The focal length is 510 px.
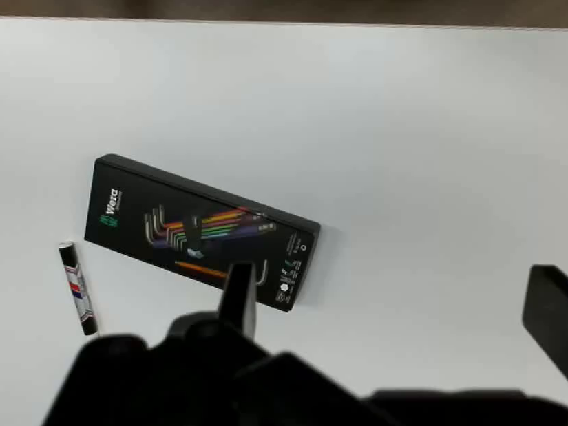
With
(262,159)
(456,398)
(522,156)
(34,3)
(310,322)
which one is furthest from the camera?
(34,3)

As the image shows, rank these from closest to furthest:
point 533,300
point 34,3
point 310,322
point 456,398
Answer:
point 456,398 < point 533,300 < point 310,322 < point 34,3

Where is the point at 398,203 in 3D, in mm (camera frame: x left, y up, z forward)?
(-117, 10, 513)

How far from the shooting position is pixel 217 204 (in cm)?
52.0

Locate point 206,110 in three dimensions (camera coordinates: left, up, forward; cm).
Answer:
(8.0, 10.6, 52.9)

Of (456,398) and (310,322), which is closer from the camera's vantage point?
(456,398)

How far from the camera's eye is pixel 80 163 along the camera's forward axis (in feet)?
1.89

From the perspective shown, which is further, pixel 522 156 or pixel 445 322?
pixel 445 322

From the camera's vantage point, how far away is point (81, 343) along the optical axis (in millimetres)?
647

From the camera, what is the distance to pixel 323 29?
48.6 cm

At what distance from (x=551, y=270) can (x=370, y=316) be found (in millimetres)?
421

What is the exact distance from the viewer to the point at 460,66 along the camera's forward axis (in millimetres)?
467

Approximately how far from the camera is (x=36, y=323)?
653mm

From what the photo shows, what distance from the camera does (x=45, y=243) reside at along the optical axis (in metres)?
0.62

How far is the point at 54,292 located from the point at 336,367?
35.8 centimetres

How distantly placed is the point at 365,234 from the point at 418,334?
0.13 meters

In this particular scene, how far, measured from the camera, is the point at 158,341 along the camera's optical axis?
62.1 cm

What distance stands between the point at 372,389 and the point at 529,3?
1.01 m

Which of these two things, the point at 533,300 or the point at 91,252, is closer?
the point at 533,300

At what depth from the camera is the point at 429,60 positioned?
472 millimetres

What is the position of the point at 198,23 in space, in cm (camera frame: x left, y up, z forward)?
(8.5, 19.0, 51.0)

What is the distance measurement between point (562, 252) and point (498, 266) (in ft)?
0.20

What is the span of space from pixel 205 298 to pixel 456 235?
0.952 feet
